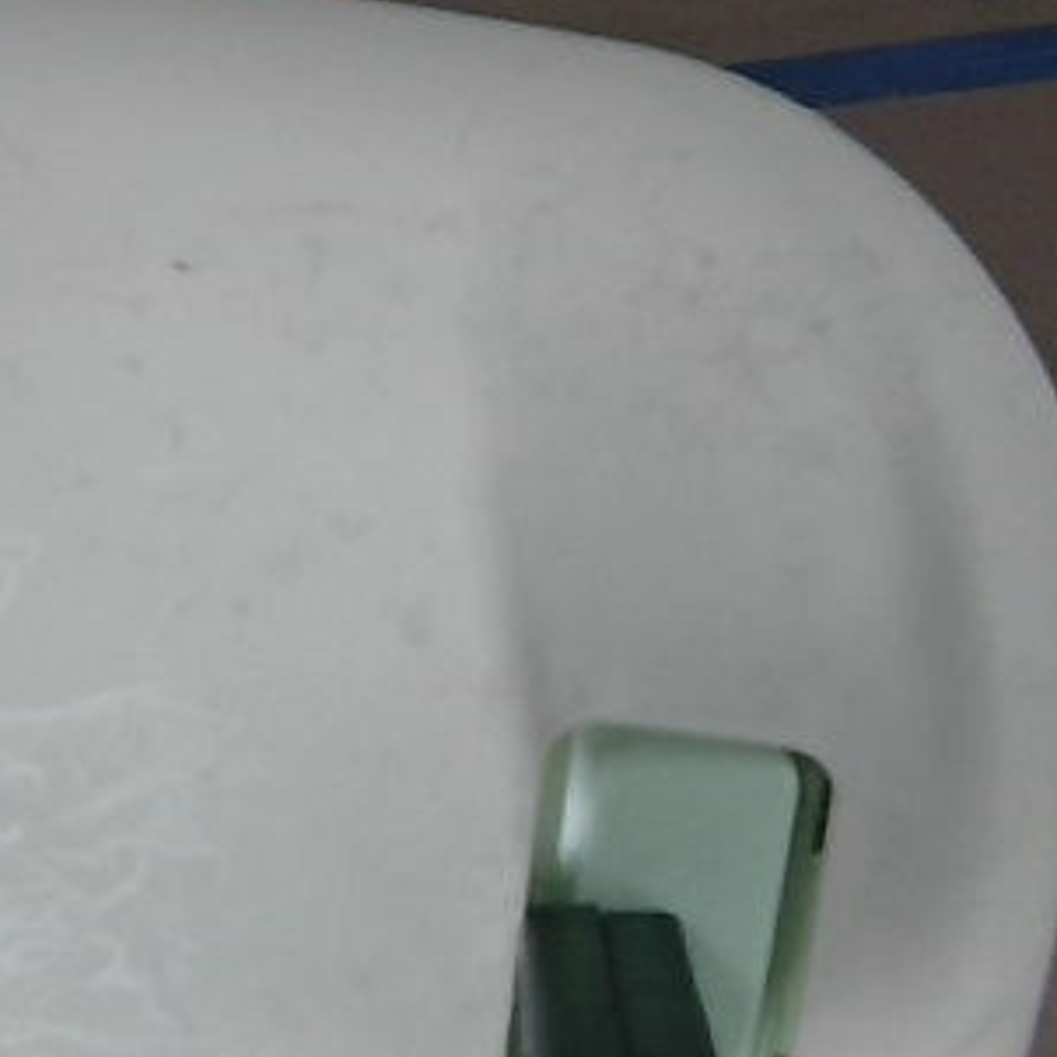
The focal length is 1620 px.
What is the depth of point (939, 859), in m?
0.153
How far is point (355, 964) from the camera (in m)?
0.157
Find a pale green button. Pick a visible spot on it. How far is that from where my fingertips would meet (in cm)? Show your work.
Where the fingertips would meet: at (603, 1021), depth ≈ 16.0 cm
Pale green button: at (719, 866), depth ≈ 15.1 cm
Forward = object depth − fingertip depth = 15.1 − 16.0 = -0.9 cm
Right of the fingertips ≈ 1.0 cm
Down from the fingertips ≈ -1.8 cm
Straight-line distance = √(forward² + right² + down²) = √((-0.9)² + 1.0² + (-1.8)²) = 2.2 cm
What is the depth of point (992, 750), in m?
0.152
